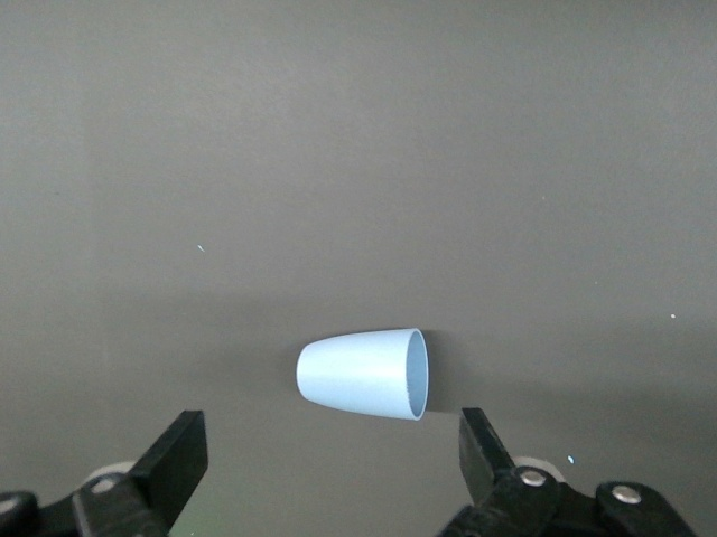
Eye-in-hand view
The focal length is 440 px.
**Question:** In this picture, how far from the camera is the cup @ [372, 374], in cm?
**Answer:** 35.5 cm

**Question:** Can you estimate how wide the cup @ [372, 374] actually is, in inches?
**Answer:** 2.7 in

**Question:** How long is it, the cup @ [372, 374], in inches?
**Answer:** 4.7 in

